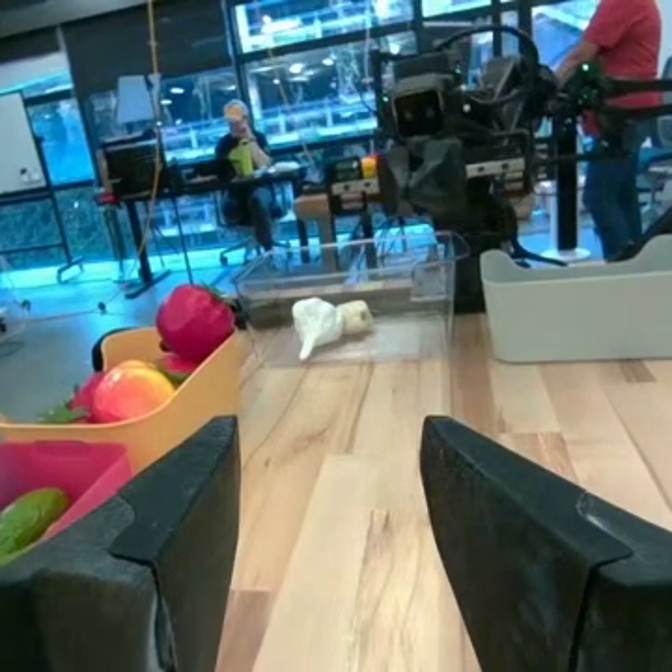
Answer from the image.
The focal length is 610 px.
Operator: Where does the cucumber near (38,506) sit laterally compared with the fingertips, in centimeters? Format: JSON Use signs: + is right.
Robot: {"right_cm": -16.3}
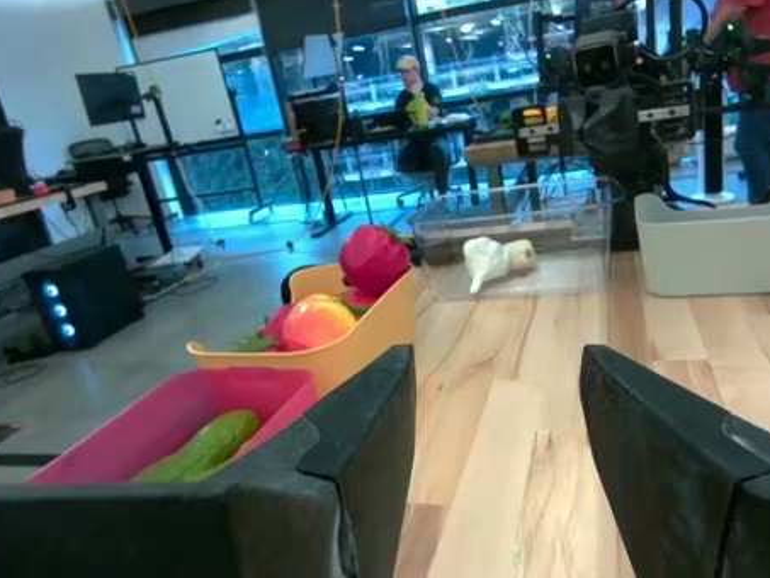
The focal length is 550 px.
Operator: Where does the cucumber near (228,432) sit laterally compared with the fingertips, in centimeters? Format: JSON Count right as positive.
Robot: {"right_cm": -16.3}
